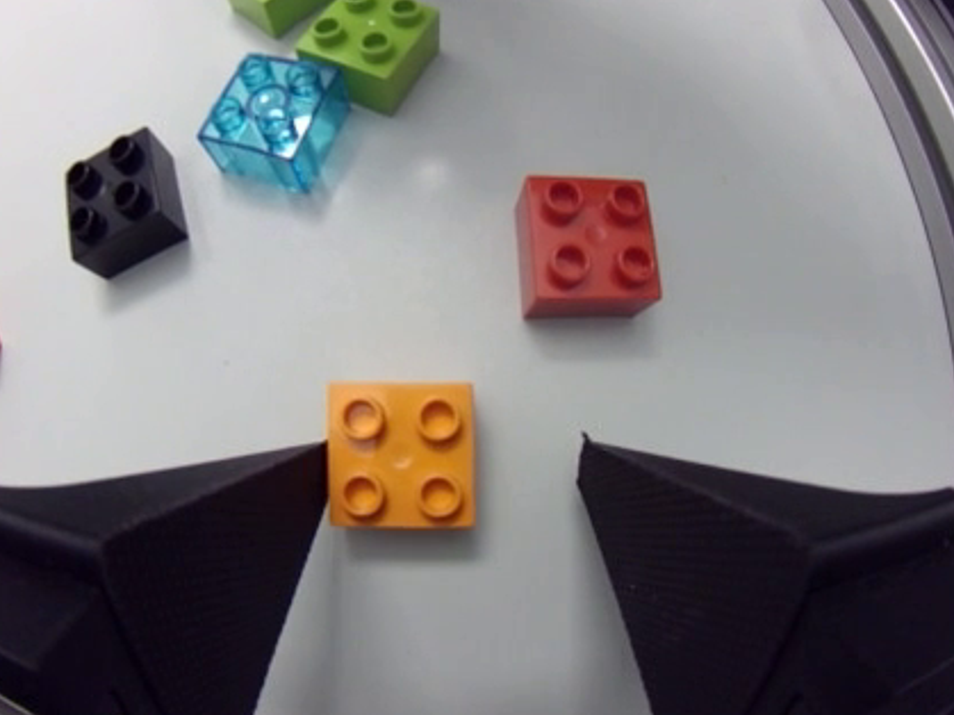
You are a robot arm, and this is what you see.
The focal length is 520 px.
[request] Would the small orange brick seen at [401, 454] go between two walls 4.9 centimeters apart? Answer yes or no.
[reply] Yes
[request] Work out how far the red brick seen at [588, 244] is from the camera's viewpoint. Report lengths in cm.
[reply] 11.8
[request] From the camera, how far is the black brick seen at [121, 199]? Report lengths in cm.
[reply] 11.5
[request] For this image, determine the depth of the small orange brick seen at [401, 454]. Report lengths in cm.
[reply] 10.5
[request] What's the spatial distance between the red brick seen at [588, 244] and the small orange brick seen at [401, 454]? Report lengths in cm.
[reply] 6.4
